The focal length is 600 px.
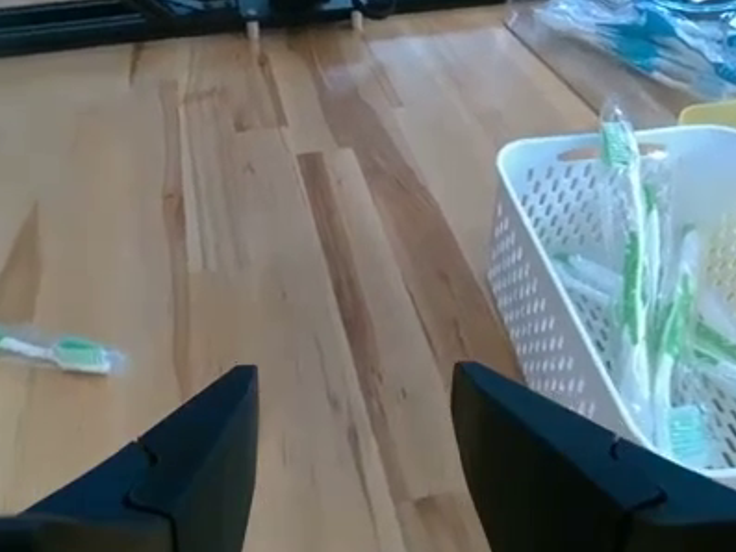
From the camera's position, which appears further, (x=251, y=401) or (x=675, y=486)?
(x=251, y=401)

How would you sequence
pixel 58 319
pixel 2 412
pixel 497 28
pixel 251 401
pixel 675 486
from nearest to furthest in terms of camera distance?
pixel 675 486 → pixel 251 401 → pixel 2 412 → pixel 58 319 → pixel 497 28

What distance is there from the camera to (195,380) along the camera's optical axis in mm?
317

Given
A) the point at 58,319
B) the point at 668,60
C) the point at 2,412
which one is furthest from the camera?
the point at 668,60

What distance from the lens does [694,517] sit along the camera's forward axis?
0.06 metres

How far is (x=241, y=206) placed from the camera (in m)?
0.41

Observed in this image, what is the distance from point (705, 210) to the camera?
1.200 ft

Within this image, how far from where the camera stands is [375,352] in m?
0.34

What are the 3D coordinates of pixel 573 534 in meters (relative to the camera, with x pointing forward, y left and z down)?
(0.069, -0.023, 0.029)

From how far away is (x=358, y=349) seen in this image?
1.111 ft

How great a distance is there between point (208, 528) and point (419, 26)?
61.6 centimetres

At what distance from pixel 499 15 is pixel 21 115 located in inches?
18.59

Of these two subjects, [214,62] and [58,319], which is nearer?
[58,319]

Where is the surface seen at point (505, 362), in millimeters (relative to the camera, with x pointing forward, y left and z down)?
(339, -74, 47)

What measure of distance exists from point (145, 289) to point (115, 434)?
0.10 meters

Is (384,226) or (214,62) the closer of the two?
(384,226)

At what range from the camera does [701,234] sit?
0.37m

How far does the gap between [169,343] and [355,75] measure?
0.32 m

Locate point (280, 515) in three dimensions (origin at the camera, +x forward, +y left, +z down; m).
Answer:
(0.271, 0.040, 0.110)

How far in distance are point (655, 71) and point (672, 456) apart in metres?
0.42

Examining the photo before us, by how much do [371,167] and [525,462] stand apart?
388 mm

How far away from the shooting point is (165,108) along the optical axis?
49.4 centimetres

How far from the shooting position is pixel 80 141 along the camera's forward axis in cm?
45.8
